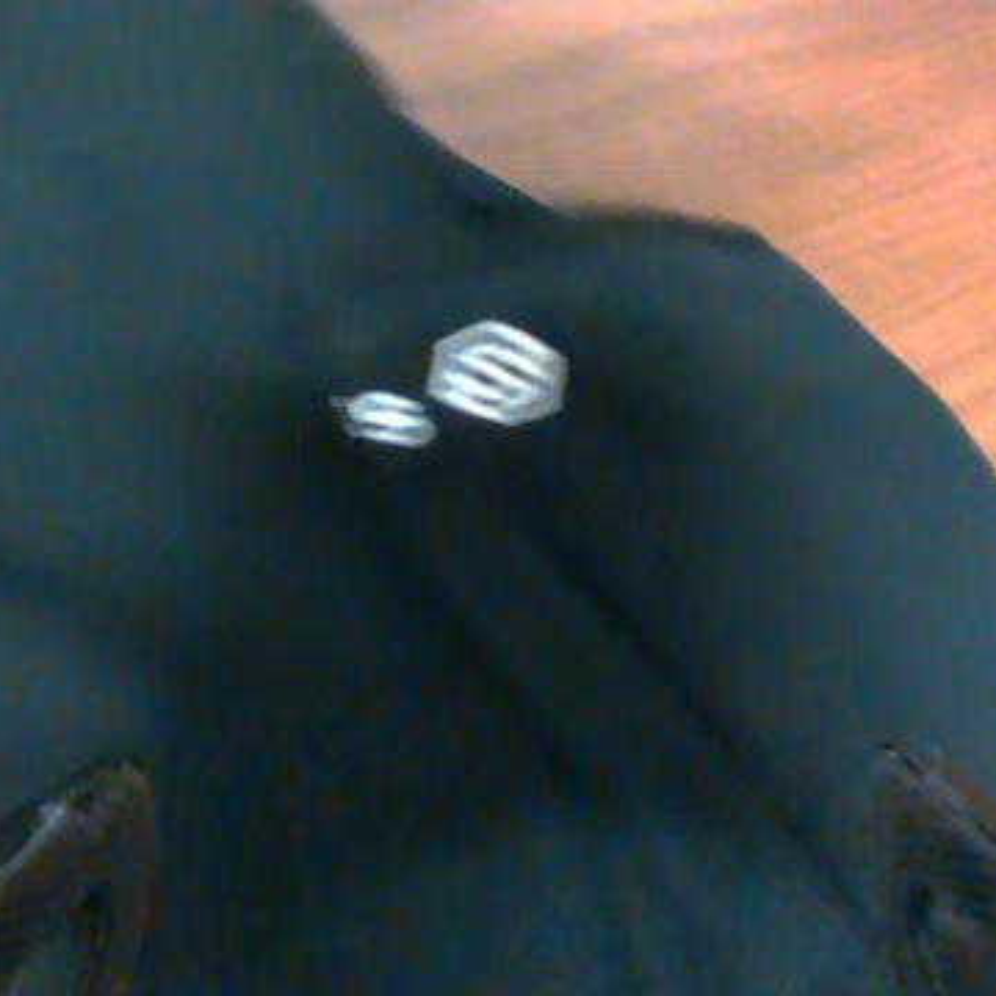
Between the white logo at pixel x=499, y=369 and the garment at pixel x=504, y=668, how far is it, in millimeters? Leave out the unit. 55
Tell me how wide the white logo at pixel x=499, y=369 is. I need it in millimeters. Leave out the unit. 25
